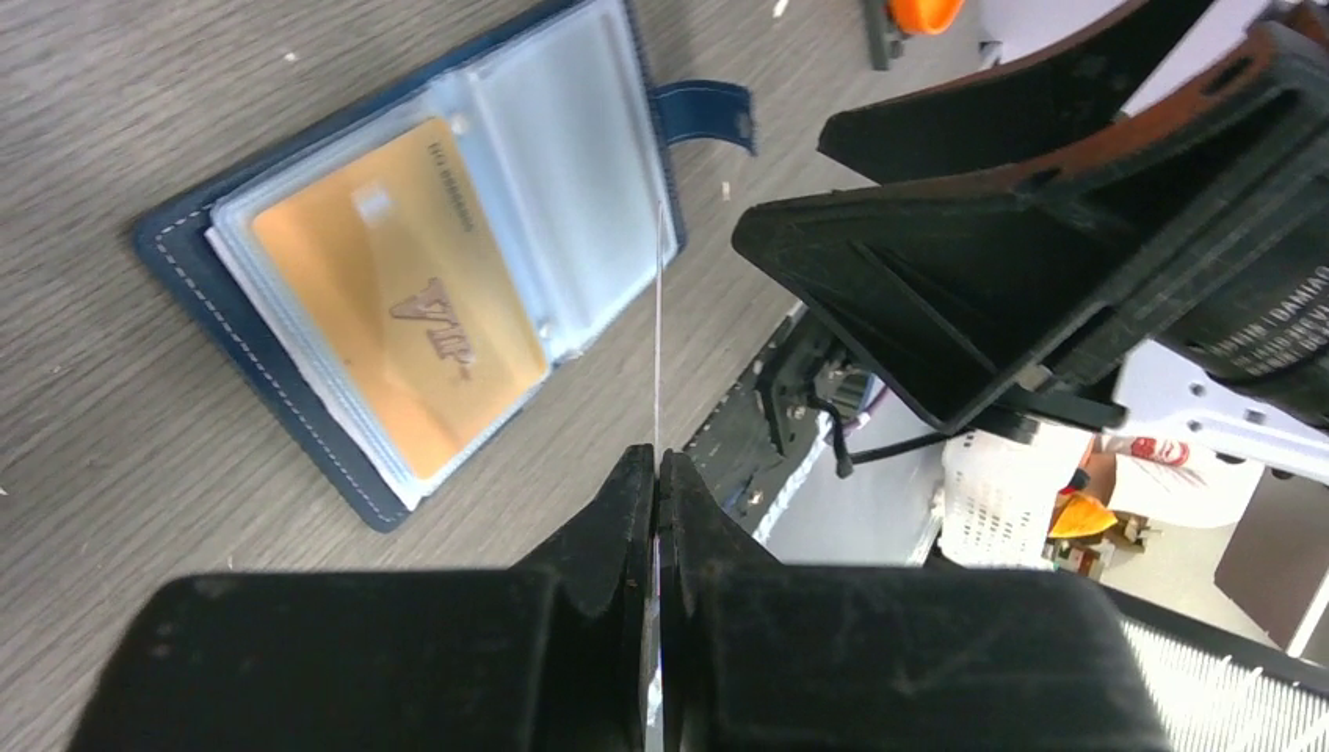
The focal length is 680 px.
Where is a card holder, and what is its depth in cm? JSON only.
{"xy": [408, 262], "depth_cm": 17.1}
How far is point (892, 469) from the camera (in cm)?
63.1
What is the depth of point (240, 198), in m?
0.139
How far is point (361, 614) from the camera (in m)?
0.032
